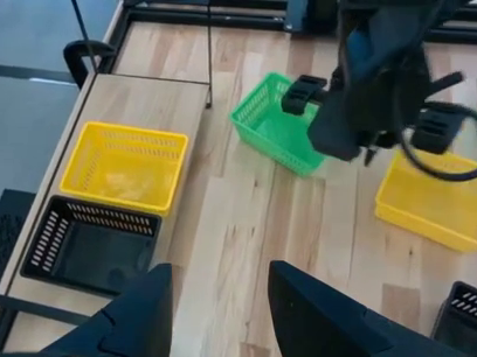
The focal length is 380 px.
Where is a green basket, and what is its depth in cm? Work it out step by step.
Position in the image: (270, 127)
Opposite edges: (249, 93), (321, 162)
Apparent size = √((321 − 249)² + (162 − 93)²) = 100 px
Real size ≈ 15.5 cm
Depth = focal length × real size ÷ apparent size = 380 × 15.5 ÷ 100 = 58.9 cm
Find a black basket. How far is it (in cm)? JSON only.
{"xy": [91, 249], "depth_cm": 53.8}
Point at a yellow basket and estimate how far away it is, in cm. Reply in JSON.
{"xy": [457, 214], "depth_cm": 52.6}
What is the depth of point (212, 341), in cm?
50.0
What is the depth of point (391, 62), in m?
0.271
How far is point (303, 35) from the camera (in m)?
0.691
